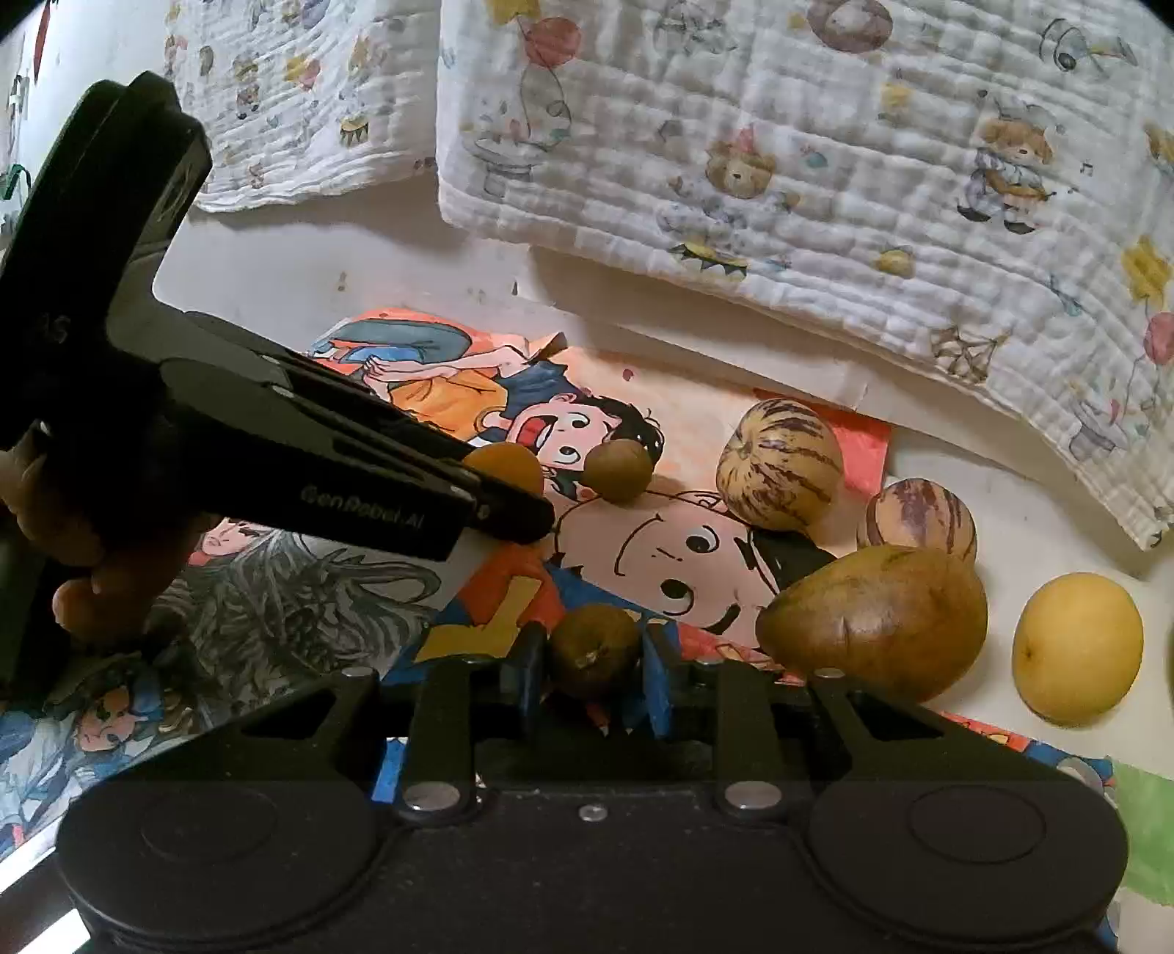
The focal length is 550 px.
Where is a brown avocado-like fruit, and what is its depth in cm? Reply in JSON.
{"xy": [593, 650], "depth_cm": 13.4}
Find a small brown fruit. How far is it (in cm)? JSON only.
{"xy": [617, 468], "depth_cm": 22.3}
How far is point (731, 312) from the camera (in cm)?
24.8
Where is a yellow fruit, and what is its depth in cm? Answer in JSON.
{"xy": [515, 465], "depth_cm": 20.3}
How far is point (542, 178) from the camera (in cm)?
21.3
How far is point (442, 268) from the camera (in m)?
0.34
